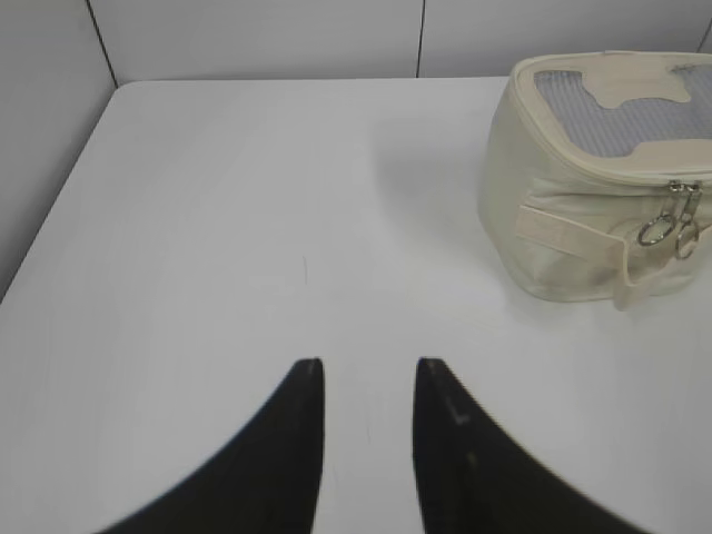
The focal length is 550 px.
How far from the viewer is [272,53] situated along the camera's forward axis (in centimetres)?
68.3

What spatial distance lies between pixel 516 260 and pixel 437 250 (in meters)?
0.069

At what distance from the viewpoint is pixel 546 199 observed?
385mm

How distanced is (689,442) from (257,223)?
0.376 m

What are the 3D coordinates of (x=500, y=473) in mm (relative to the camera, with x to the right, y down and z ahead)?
(20, 30, 75)

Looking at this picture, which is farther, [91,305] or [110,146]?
[110,146]

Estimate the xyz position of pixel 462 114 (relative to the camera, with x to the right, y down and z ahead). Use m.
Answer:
(0.124, -0.157, 0.640)

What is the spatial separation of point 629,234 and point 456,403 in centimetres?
32.7

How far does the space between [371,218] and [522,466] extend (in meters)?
0.442

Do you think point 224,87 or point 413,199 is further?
point 224,87

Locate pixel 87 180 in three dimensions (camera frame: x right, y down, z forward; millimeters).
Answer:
(-264, -67, 542)

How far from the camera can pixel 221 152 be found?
1.898 feet

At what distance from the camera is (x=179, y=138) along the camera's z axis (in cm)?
59.4

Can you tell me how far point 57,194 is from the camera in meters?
0.566

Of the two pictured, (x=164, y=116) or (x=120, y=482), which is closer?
(x=120, y=482)

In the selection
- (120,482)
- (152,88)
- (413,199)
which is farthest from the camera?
(152,88)

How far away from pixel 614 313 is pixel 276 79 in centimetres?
49.0

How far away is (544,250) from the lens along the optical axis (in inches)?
16.53

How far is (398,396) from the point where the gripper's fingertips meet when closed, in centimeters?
27.9

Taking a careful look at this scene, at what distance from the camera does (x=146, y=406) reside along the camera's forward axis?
1.248 feet

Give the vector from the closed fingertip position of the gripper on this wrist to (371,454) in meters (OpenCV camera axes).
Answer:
(0.007, 0.099, 0.240)

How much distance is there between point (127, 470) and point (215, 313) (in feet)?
0.418

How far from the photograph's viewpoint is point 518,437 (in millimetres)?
370

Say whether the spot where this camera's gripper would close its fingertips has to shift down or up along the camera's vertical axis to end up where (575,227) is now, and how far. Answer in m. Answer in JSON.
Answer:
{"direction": "up", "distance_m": 0.050}

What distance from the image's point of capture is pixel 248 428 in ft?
0.286

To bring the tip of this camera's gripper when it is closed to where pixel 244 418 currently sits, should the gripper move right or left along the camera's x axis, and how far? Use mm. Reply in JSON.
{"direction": "left", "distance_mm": 79}

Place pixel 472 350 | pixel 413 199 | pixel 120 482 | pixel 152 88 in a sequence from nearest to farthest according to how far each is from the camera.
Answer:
pixel 120 482 → pixel 472 350 → pixel 413 199 → pixel 152 88
